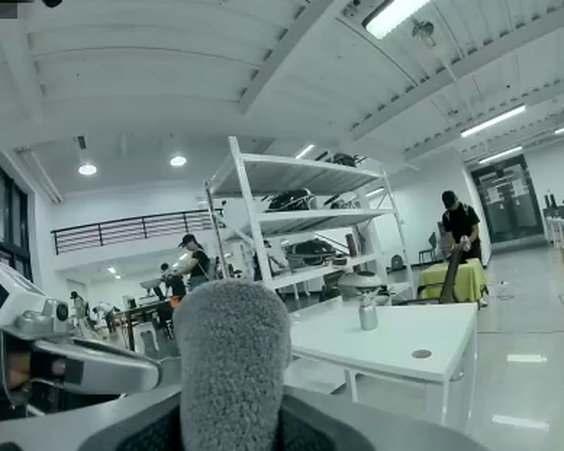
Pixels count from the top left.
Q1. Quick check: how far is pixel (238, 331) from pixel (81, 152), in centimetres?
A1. Roughly 644.2 centimetres

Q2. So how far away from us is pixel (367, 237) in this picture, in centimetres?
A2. Roughly 288.9 centimetres

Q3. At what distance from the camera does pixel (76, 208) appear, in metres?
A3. Roughly 5.043 metres

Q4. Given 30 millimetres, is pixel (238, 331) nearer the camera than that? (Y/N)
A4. N

